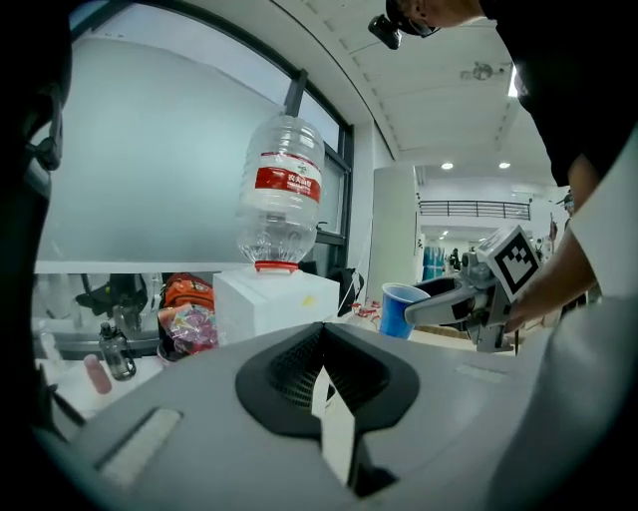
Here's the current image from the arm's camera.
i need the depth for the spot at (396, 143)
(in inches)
About 80.9 inches.
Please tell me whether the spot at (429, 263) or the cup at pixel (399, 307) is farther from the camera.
The spot at (429, 263).
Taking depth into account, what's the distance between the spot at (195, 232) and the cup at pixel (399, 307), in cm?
About 82.6 centimeters.
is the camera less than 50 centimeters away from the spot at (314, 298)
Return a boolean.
True
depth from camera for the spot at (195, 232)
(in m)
About 0.586 meters.
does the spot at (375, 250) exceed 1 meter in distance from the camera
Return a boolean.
True
